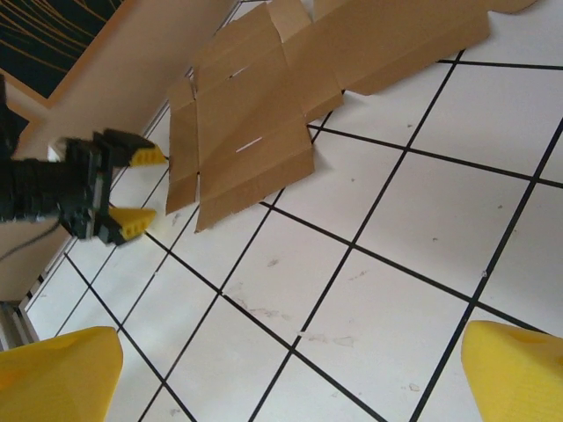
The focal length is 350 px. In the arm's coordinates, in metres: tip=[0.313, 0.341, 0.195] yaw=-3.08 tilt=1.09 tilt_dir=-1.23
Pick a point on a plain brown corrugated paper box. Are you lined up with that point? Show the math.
Plain brown corrugated paper box: at (273, 72)
Going straight down, the gripper lands at: (417, 393)
Gap right in the picture ≈ -0.101 m
Gap up in the picture ≈ 0.381 m
Picture right, in the arm's axes = (cos(yaw), sin(yaw)) = (cos(-3.08), sin(-3.08)) = (-0.998, -0.062)
Picture up, in the arm's axes = (-sin(yaw), cos(yaw)) = (0.062, -0.998)
Move = gap right × picture right + gap up × picture up = -0.101 × (-0.998, -0.062) + 0.381 × (0.062, -0.998) = (0.124, -0.374) m
Target = tip + move = (0.313, 0.341) + (0.124, -0.374) = (0.437, -0.033) m
Distance to move = √(0.124² + (-0.374)²) = 0.394 m
Lined up (within 0.02 m)? 0.394 ≥ 0.02, so no
